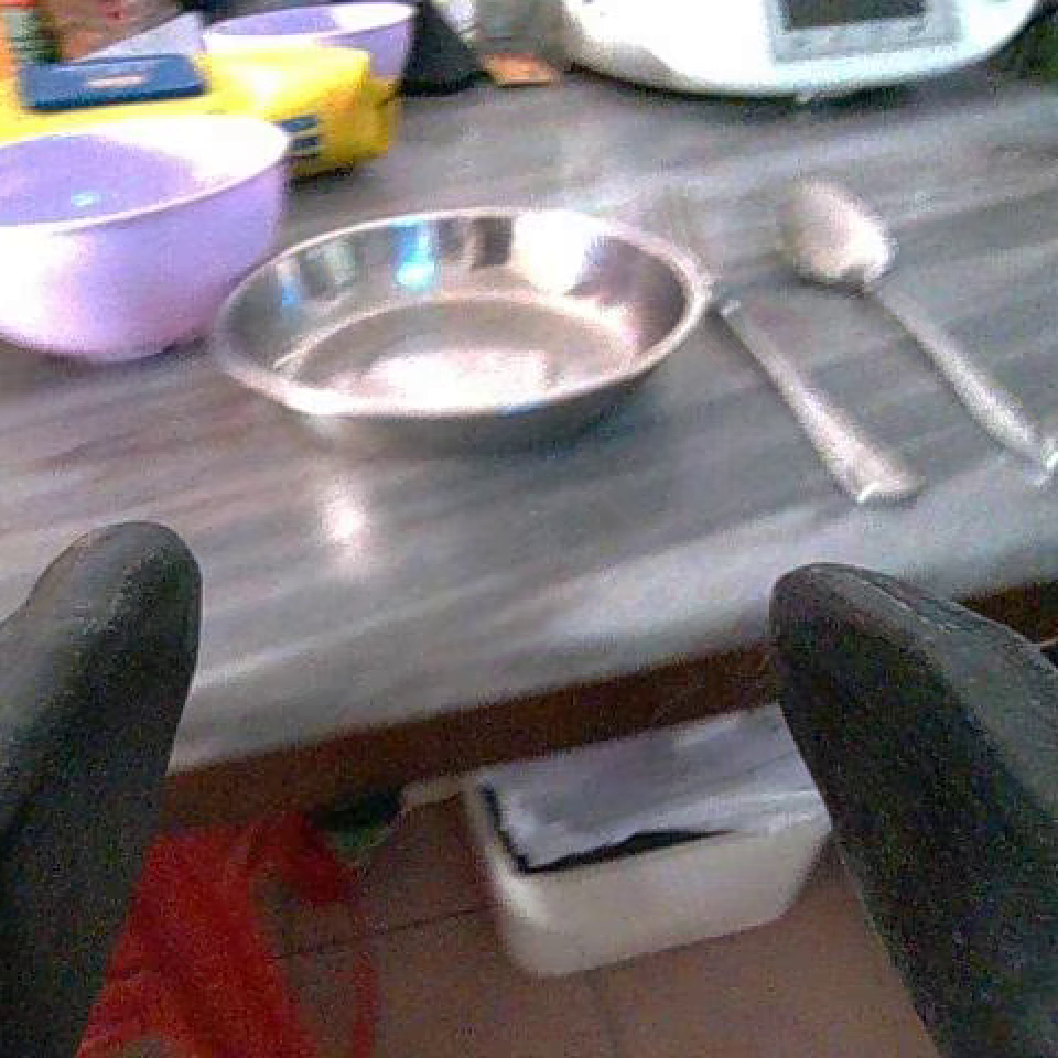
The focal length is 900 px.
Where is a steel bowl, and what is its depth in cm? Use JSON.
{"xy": [457, 318], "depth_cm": 32.9}
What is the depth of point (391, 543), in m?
0.240
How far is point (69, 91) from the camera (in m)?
0.451
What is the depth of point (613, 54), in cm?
59.4
